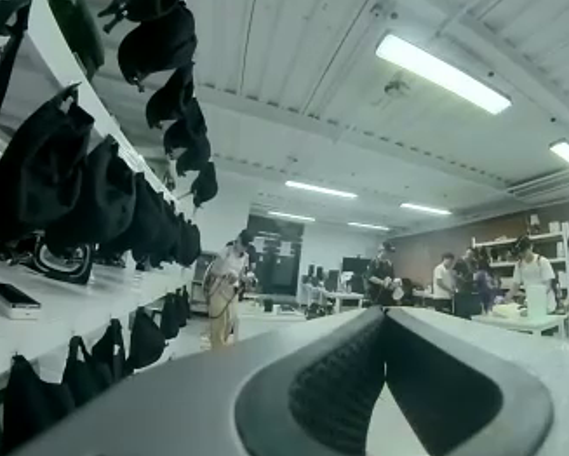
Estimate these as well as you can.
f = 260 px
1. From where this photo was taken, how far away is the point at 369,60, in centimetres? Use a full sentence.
Along the camera's viewing axis, the point at 369,60 is 179.9 cm out.
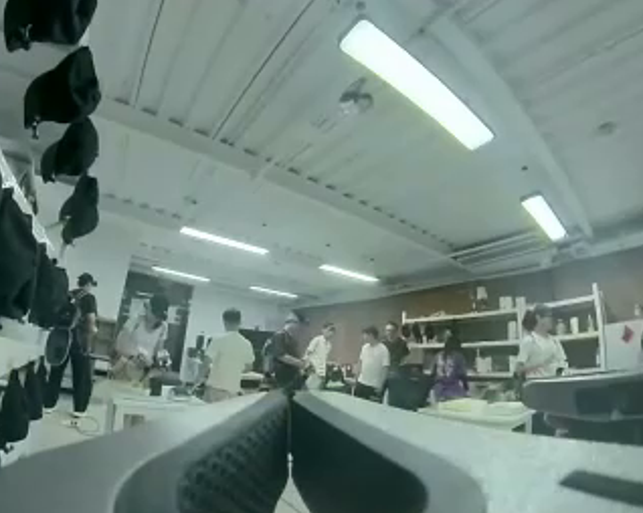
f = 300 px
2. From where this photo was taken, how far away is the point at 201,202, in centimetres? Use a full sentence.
Along the camera's viewing axis, the point at 201,202 is 359.8 cm out.
